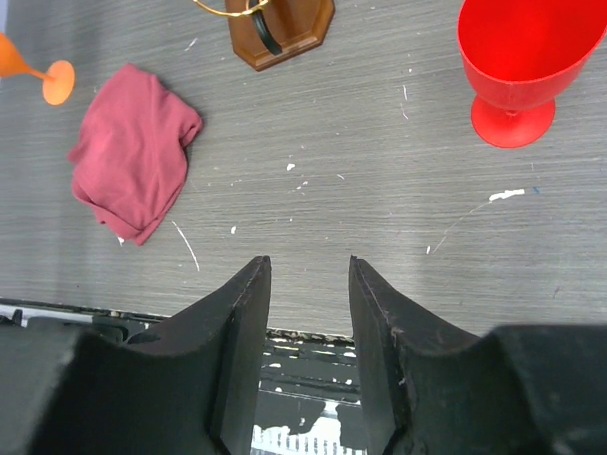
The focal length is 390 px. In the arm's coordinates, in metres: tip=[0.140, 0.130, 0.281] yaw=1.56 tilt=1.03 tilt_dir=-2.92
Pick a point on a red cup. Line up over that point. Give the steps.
Red cup: pixel (530, 30)
Going straight down, the gripper lands at: (411, 263)
Gap right in the image ≈ 0.107 m
Gap up in the image ≈ 0.175 m
Image right, in the arm's axes = (cos(yaw), sin(yaw)) = (cos(1.56), sin(1.56)) = (0.011, 1.000)
Image up, in the arm's axes = (-sin(yaw), cos(yaw)) = (-1.000, 0.011)
Move = gap right · image right + gap up · image up = 0.107 · (0.011, 1.000) + 0.175 · (-1.000, 0.011) = (-0.174, 0.109) m
Goal = tip + move = (0.140, 0.130) + (-0.174, 0.109) = (-0.034, 0.239) m
Distance to move = √((-0.174)² + 0.109²) = 0.205 m
Lined up already (within 0.02 m)? 0.205 ≥ 0.02, so no
